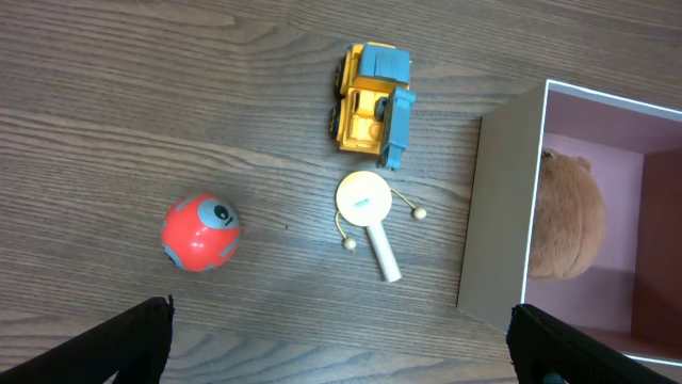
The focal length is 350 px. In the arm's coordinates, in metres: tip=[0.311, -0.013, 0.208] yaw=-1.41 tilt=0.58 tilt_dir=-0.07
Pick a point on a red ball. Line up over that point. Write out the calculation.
Red ball: at (199, 227)
Where the gripper would land: (305, 256)
Error right in the image ≈ -0.078 m
Error up in the image ≈ 0.024 m
Image right, in the arm's axes = (cos(yaw), sin(yaw)) = (cos(-1.41), sin(-1.41)) = (0.160, -0.987)
Image up, in the arm's axes = (-sin(yaw), cos(yaw)) = (0.987, 0.160)
Move = error right × image right + error up × image up = -0.078 × (0.160, -0.987) + 0.024 × (0.987, 0.160) = (0.011, 0.081) m
Target = tip + move = (0.311, -0.013) + (0.011, 0.081) = (0.322, 0.068) m
Distance to move = √(0.011² + 0.081²) = 0.082 m
Lined up before the move (within 0.02 m)? 0.082 ≥ 0.02, so no
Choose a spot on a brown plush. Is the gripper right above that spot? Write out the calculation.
Brown plush: at (569, 224)
Where the gripper would land: (305, 256)
Error right in the image ≈ 0.193 m
Error up in the image ≈ 0.028 m
Image right, in the arm's axes = (cos(yaw), sin(yaw)) = (cos(-1.41), sin(-1.41)) = (0.160, -0.987)
Image up, in the arm's axes = (-sin(yaw), cos(yaw)) = (0.987, 0.160)
Move = error right × image right + error up × image up = 0.193 × (0.160, -0.987) + 0.028 × (0.987, 0.160) = (0.059, -0.186) m
Target = tip + move = (0.311, -0.013) + (0.059, -0.186) = (0.370, -0.199) m
Distance to move = √(0.059² + (-0.186)²) = 0.195 m
Lined up (within 0.02 m)? 0.195 ≥ 0.02, so no
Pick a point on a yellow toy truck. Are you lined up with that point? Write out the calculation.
Yellow toy truck: at (370, 113)
Where the gripper would land: (305, 256)
Error right in the image ≈ 0.045 m
Error up in the image ≈ 0.114 m
Image right, in the arm's axes = (cos(yaw), sin(yaw)) = (cos(-1.41), sin(-1.41)) = (0.160, -0.987)
Image up, in the arm's axes = (-sin(yaw), cos(yaw)) = (0.987, 0.160)
Move = error right × image right + error up × image up = 0.045 × (0.160, -0.987) + 0.114 × (0.987, 0.160) = (0.120, -0.026) m
Target = tip + move = (0.311, -0.013) + (0.120, -0.026) = (0.431, -0.039) m
Distance to move = √(0.120² + (-0.026)²) = 0.123 m
Lined up (within 0.02 m)? 0.123 ≥ 0.02, so no
